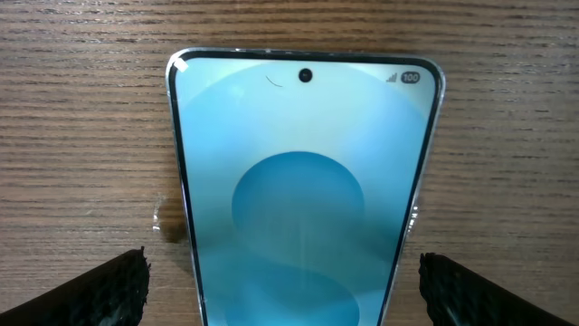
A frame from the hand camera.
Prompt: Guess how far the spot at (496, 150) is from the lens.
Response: 9.3 cm

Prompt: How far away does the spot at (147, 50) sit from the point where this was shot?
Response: 7.9 cm

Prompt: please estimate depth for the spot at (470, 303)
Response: 7.4 cm

